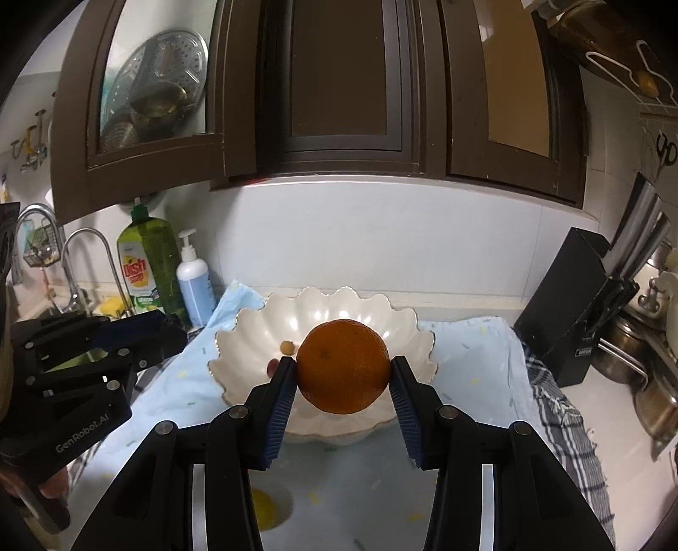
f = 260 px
Which one is more in the foreground, the spot at <227, 377> or the spot at <218, 306>?
=> the spot at <227, 377>
What depth would a depth sensor at the camera report for the spot at <348, 378>?
=> ~10.4 cm
From this vantage point, how far off is the spot at <439, 134>?
=> ~37.5 cm
what depth is the spot at <268, 122> at
=> ~45.6 cm
Distance from the spot at <219, 376> to the spot at <484, 195>?
=> ~45.4 cm
depth check: the spot at <219, 376> beyond the spot at <484, 195>?
=> no
what's the real distance the spot at <439, 134> to the spot at <227, 377>
=> ~49.4 cm
